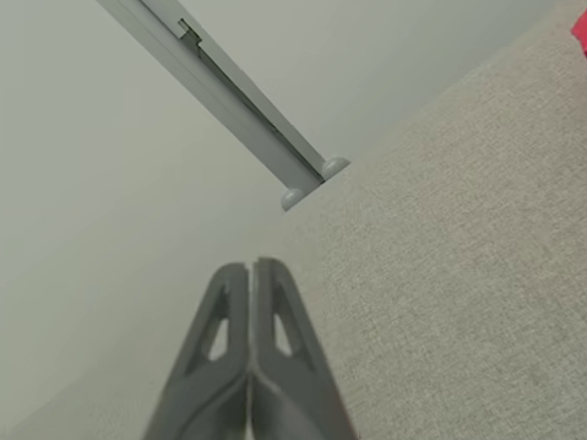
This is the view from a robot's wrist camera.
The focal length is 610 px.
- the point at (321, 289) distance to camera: 367 millimeters
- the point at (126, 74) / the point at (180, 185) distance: 170 millimeters
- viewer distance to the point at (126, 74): 748 millimeters
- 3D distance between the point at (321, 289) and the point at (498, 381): 143 millimeters
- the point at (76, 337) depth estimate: 961 millimeters
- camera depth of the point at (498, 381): 240 millimeters
